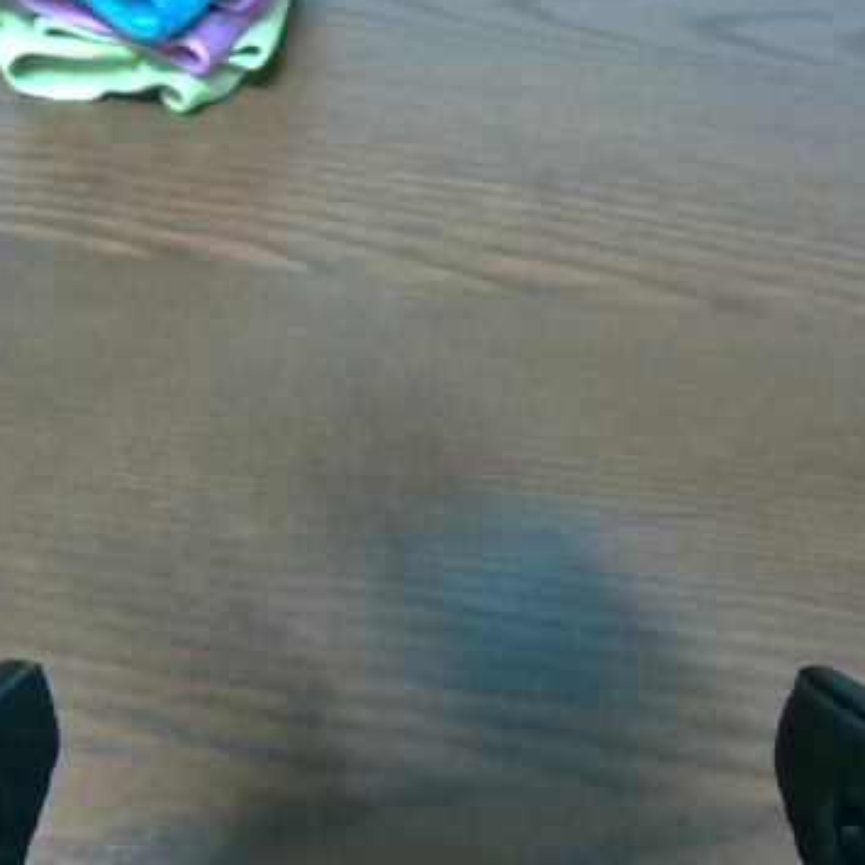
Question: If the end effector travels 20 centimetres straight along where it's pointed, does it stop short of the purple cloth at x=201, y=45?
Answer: Yes

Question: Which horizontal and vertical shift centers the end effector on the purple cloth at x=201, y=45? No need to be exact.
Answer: 9 centimetres left; 7 centimetres up

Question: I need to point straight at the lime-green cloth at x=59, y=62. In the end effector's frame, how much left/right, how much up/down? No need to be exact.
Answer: 15 centimetres left; 6 centimetres up

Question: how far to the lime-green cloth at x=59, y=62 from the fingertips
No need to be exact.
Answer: Approximately 35 centimetres

